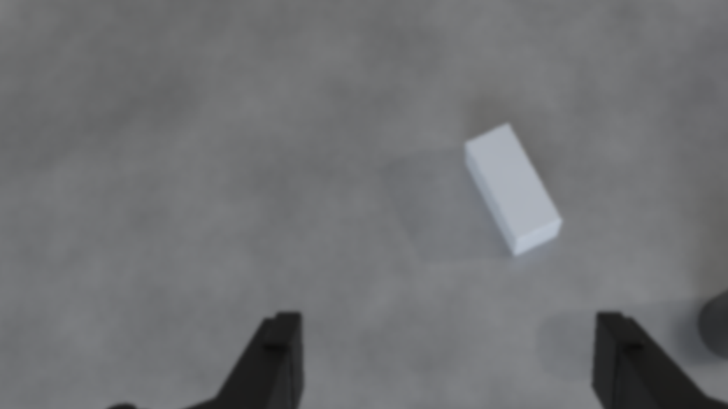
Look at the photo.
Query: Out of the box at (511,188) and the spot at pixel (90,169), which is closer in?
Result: Should be the box at (511,188).
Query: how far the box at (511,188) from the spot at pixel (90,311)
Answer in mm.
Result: My estimate is 250mm.
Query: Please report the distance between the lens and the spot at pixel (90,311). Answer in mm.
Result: The camera is 443mm from the spot at pixel (90,311).
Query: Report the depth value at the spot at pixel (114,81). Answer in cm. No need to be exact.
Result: Close to 49cm.
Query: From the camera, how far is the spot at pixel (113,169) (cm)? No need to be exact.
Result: Estimated at 47cm.
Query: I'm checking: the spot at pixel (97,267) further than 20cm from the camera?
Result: yes
